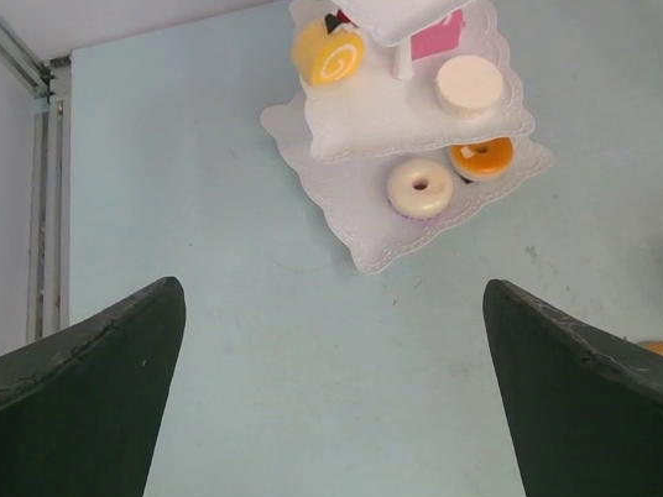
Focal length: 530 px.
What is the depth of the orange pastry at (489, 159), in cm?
54.7
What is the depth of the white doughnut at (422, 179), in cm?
54.6
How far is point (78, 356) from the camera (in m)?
0.089
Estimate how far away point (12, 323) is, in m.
0.605
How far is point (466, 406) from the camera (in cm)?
49.9
